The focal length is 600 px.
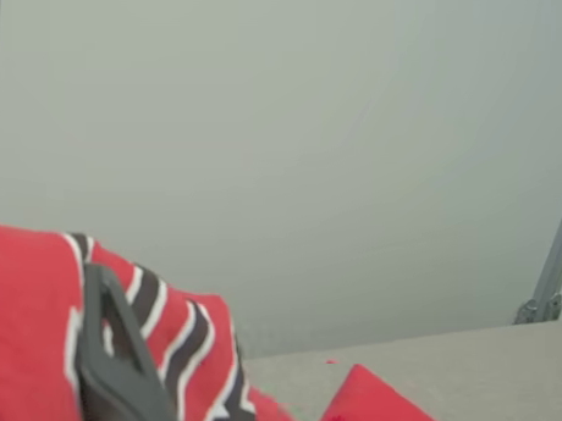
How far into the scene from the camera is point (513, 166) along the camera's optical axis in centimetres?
117.6

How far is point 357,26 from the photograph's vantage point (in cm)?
85.7

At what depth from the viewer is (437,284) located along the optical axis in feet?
3.82

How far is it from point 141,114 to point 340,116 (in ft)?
1.00

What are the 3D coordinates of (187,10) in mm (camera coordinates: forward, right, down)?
(692, -104, -227)

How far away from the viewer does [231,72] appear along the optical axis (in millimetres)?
754

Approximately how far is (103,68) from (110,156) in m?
0.10

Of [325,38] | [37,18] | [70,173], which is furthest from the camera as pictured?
[325,38]

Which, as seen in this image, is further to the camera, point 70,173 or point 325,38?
point 325,38

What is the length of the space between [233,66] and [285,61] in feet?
0.25

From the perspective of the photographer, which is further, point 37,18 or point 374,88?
point 374,88

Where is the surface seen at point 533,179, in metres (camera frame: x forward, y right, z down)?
(1.227, 0.419, -0.049)

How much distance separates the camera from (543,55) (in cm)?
112.3

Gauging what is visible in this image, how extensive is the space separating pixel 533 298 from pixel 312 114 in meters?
0.74

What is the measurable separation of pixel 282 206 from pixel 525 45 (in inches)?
18.92

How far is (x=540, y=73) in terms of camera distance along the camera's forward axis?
3.714ft

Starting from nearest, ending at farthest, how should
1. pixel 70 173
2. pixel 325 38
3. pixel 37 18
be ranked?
pixel 37 18 < pixel 70 173 < pixel 325 38

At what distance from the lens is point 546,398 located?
1.738ft

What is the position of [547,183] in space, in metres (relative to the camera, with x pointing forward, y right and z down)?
(1.261, 0.453, -0.044)

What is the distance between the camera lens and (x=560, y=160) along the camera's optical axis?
1255 millimetres

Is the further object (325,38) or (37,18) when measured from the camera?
(325,38)

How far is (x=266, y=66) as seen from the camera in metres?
0.79

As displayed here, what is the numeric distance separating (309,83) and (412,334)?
21.34 inches
